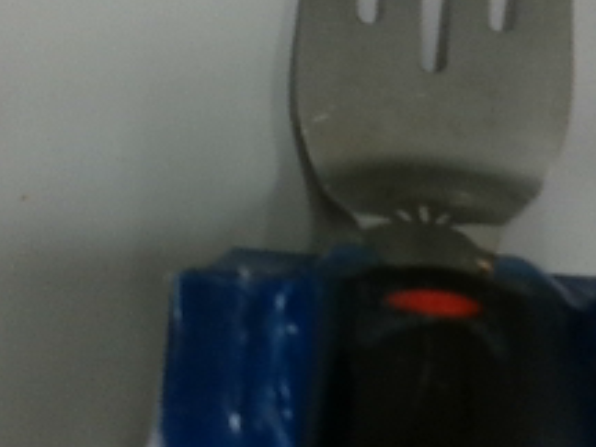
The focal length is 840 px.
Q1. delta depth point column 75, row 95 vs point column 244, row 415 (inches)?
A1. 2.5

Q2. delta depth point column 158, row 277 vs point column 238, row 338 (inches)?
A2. 2.1

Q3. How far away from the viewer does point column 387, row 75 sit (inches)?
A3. 5.0

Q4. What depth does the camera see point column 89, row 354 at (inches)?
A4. 4.8

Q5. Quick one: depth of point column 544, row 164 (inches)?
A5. 4.8

